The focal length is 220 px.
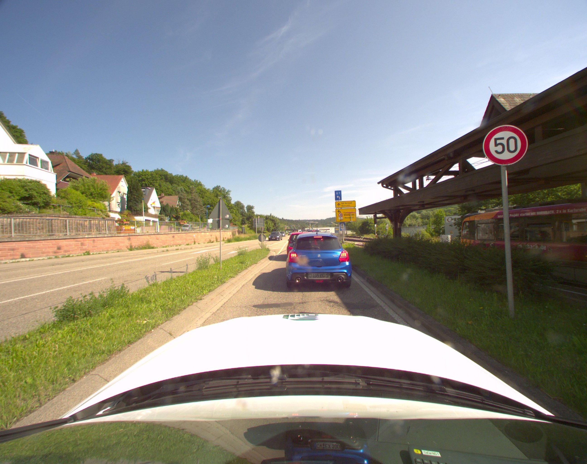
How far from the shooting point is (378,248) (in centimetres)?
1034

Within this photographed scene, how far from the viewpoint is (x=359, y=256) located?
412 inches

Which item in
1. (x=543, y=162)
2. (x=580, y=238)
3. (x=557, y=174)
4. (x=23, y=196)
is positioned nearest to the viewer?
(x=543, y=162)

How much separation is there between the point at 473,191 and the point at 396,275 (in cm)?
386

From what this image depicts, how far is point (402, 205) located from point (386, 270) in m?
4.89

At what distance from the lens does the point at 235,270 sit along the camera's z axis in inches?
299

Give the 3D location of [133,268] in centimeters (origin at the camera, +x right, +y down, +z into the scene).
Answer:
(-732, 164, 980)

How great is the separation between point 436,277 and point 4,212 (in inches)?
1037

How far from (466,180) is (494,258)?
104 inches

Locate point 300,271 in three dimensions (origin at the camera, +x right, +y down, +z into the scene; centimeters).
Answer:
(8, 102, 551)

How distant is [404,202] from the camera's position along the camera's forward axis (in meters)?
9.21

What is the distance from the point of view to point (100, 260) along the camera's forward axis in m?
12.1

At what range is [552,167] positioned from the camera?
15.0ft

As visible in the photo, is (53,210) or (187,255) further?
(53,210)

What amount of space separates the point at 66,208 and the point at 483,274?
30064mm

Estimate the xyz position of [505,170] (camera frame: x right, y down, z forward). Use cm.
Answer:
(444, -128, 470)

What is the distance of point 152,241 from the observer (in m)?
19.8

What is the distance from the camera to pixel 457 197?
326 inches

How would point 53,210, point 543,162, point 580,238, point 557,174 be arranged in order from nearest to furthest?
point 543,162
point 557,174
point 580,238
point 53,210

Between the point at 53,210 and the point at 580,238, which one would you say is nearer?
the point at 580,238

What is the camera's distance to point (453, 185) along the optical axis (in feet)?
21.6

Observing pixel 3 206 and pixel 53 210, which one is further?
pixel 53 210

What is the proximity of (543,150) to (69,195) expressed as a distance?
31845 mm
